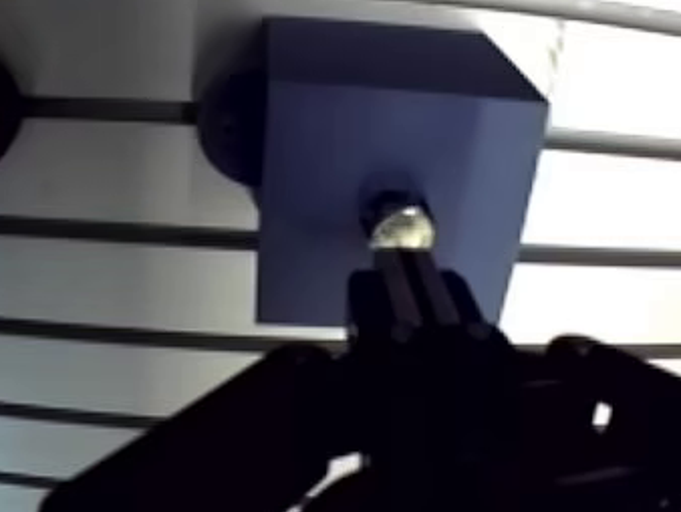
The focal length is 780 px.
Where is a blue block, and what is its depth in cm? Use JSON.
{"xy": [403, 109], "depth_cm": 19.5}
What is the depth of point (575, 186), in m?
0.281
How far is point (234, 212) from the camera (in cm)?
28.8
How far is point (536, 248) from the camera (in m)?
0.299
